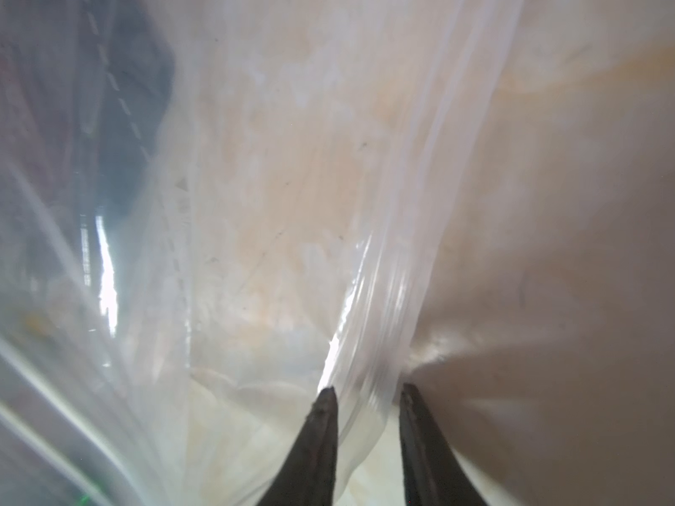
the point at (512, 177) observed depth (inches): 2.7
true distance the point at (546, 405) to the point at (475, 362) (inches): 0.8
range to the point at (475, 362) (inches): 3.3
the point at (282, 366) behind the point at (441, 443) (depth) (inches): 2.9
depth reading for the point at (546, 405) (inches): 2.9
distance from camera to the point at (559, 192) (inches): 2.5
measured depth of the point at (646, 379) (inches): 2.3
